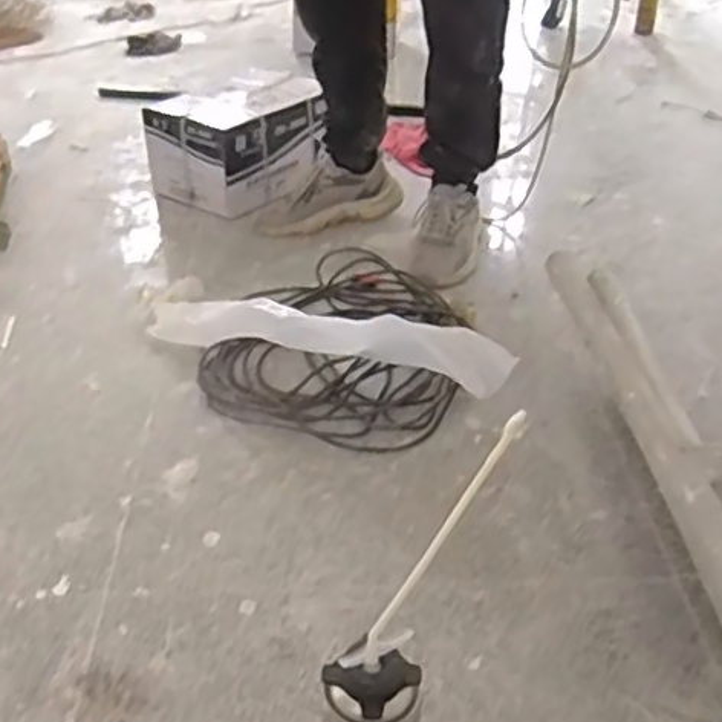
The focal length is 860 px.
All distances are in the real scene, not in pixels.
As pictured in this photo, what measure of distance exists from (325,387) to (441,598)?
411 mm

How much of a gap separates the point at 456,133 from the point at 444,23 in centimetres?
19.6

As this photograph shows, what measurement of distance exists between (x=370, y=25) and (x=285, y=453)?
2.855 feet

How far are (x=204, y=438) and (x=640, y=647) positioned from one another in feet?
2.067

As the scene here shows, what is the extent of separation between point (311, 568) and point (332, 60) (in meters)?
1.016

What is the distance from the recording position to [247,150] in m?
1.798

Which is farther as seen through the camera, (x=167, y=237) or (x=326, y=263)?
(x=167, y=237)

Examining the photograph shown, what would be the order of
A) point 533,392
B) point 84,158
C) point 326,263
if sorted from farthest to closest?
point 84,158, point 326,263, point 533,392

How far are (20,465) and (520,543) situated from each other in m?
0.678

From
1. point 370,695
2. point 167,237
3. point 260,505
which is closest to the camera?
point 370,695

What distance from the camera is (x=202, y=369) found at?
1329mm

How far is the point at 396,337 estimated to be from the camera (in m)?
1.267

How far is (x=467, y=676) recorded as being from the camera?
89.1 centimetres

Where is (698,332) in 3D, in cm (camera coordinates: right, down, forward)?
(56.6, -4.7, 147.9)

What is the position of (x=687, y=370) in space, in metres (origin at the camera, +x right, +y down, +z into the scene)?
(0.509, 0.016, 1.370)

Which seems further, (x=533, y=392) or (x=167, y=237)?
(x=167, y=237)

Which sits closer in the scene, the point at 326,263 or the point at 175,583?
the point at 175,583

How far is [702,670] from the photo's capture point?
900 millimetres

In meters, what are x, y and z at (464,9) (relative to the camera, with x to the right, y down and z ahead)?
(0.167, -0.570, 1.431)

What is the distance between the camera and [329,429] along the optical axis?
122.4 cm

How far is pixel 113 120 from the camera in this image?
239.2 cm

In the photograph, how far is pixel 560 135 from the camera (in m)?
2.252

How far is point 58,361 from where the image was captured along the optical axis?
1401 millimetres
